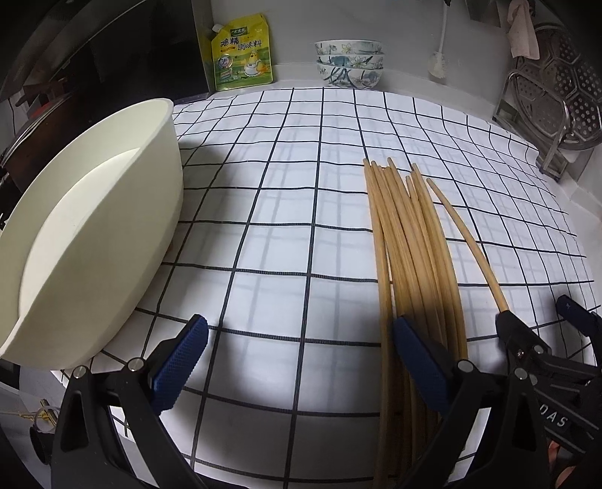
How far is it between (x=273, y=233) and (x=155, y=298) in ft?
0.31

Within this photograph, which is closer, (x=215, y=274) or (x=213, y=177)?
(x=215, y=274)

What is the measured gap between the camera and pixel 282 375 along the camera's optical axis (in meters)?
0.10

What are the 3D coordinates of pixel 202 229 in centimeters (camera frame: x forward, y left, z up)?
(16.1, 7.3, 1.7)

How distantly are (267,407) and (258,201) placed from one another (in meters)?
0.14

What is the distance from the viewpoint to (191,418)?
0.285ft

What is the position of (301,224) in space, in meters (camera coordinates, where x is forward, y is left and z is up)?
(0.159, -0.001, 0.019)

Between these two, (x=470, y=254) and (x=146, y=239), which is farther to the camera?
(x=470, y=254)

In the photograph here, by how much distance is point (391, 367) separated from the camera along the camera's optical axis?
0.10 m

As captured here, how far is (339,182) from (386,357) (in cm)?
13.7

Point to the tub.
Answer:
(94, 240)

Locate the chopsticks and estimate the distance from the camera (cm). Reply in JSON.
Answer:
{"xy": [410, 255], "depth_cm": 14.0}

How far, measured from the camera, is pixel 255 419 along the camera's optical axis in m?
0.09

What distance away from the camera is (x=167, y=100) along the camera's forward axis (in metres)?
0.14

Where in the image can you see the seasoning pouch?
[240,52]

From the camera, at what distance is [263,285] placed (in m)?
0.13

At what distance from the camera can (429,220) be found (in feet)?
0.51

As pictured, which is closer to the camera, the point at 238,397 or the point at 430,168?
the point at 238,397

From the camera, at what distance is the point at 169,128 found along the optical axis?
0.12 meters

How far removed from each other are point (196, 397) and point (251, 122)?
0.29 meters
